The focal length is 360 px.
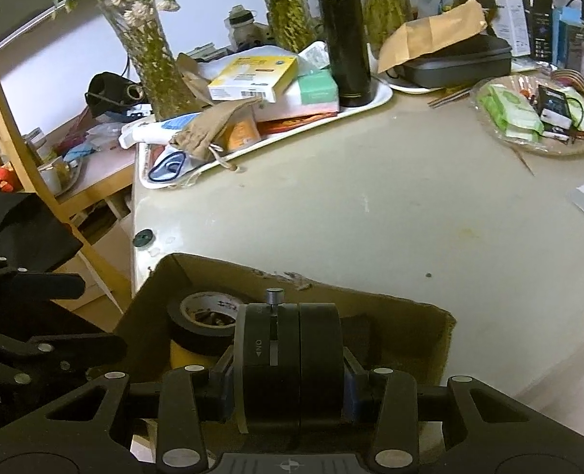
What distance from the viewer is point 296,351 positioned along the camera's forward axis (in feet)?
0.352

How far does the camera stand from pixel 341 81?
0.544 metres

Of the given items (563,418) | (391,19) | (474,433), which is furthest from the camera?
(391,19)

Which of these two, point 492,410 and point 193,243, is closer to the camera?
point 492,410

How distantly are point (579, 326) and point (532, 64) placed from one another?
0.606 m

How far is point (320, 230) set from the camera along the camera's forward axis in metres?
0.394

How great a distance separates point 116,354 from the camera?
0.168 metres

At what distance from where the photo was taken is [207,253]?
1.338 ft

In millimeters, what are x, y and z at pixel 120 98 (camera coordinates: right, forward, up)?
(-419, 779, 350)

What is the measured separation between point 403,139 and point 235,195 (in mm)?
245

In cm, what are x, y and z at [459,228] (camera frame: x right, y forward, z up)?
(17.6, 35.2, 1.2)

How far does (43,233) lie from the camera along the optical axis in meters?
0.556

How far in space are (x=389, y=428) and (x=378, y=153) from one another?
1.462ft

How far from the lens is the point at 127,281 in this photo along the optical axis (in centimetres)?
87.3

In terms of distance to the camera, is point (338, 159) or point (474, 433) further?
point (338, 159)

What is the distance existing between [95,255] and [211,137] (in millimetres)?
503

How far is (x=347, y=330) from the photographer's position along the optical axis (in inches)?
9.31
